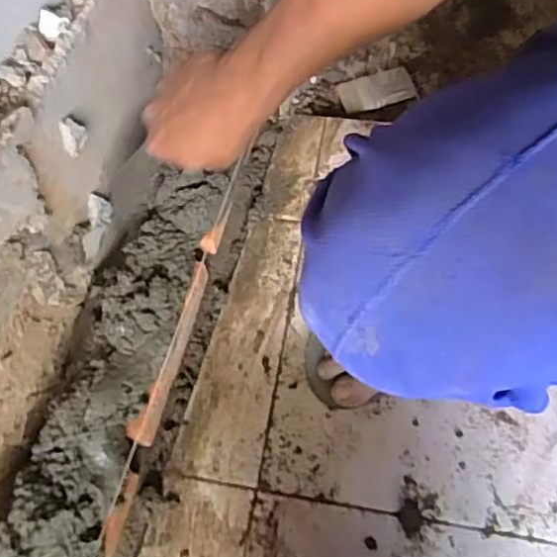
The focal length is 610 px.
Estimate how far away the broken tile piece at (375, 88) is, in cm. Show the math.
Edge pixels: (339, 103), (412, 80)
Real size ≈ 10.8 cm
Size in the image = sqrt((412 - 339)^2 + (103 - 80)^2) = 77 px
Distance = focal length * real size / size in the image = 610 * 10.8 / 77 = 85.6 cm
